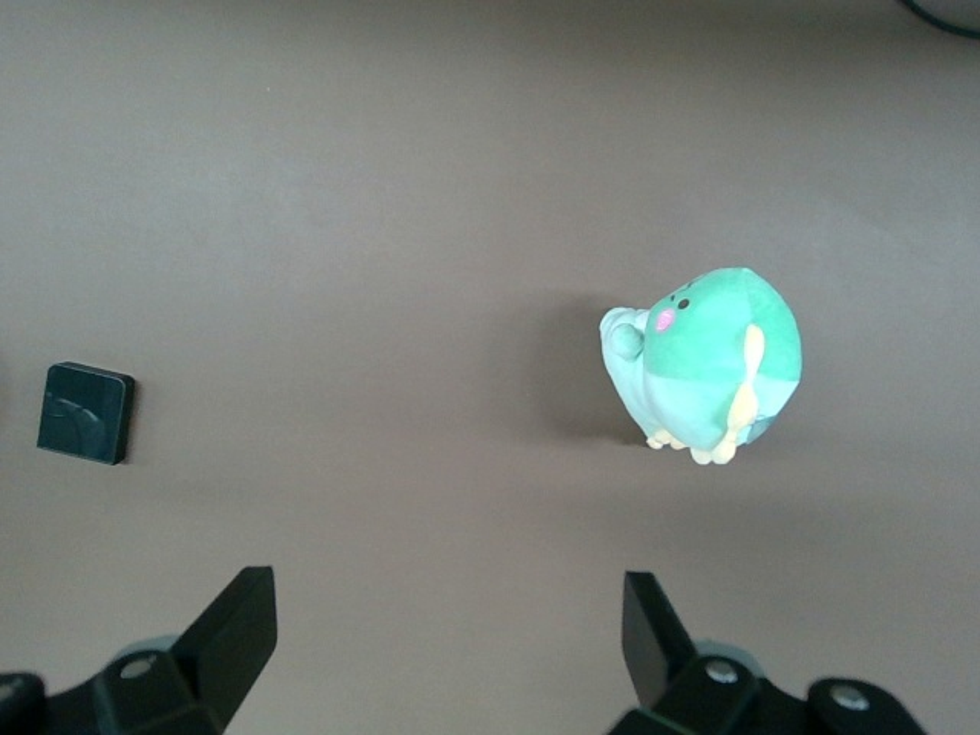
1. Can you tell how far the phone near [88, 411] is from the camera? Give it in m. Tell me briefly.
The camera sees the phone near [88, 411] at a depth of 0.544 meters.
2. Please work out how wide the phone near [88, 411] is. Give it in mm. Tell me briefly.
In reality, the phone near [88, 411] is 78 millimeters wide.
